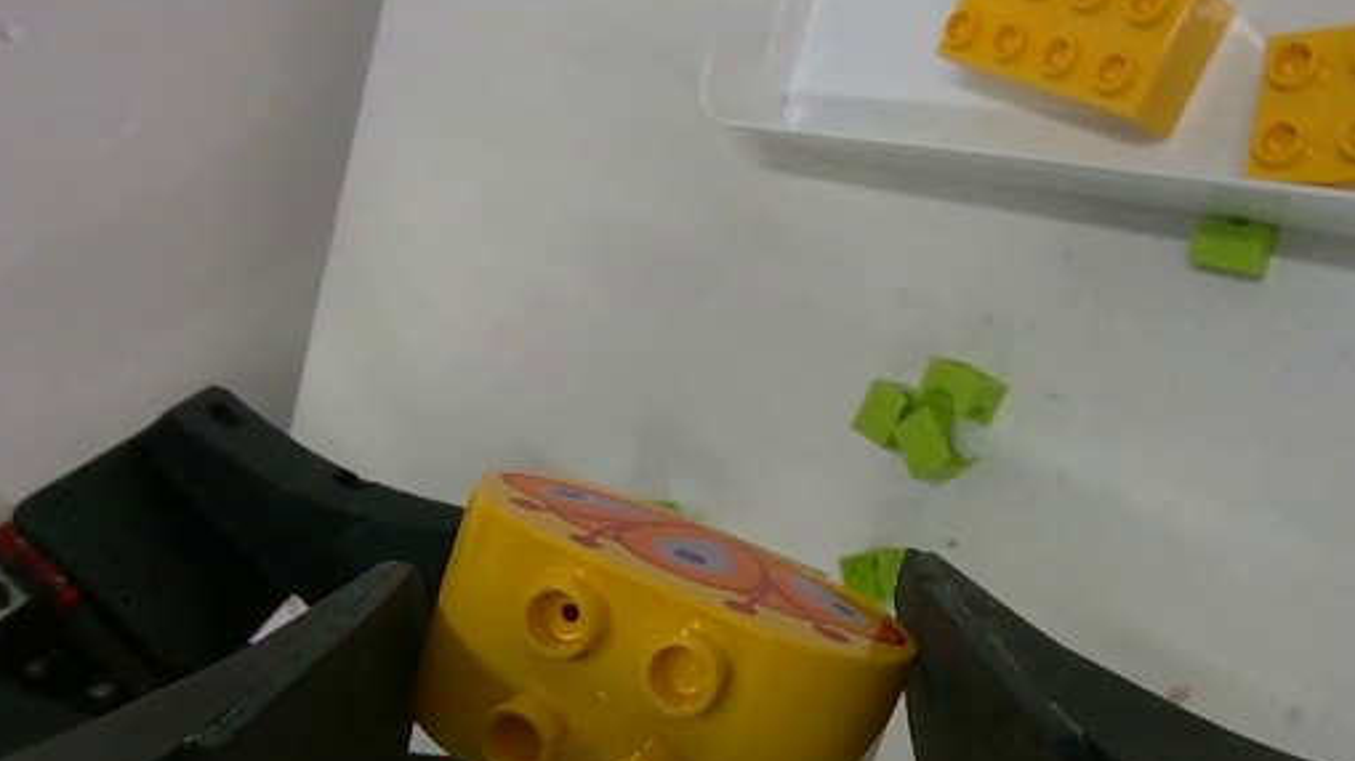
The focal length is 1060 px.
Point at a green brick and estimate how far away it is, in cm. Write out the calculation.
Position in the image: (1231, 243)
Endpoints: (1194, 237), (1270, 253)
Size in the image = sqrt((1270 - 1194)**2 + (253 - 237)**2) = 78 px
Real size ~ 1.6 cm
Distance = focal length * real size / size in the image = 1060 * 1.6 / 78 = 21.7 cm
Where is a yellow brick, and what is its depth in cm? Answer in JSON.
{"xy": [1106, 35], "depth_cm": 24.2}
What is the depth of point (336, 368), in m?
0.598
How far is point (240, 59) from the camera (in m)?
0.619
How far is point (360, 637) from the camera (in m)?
0.117
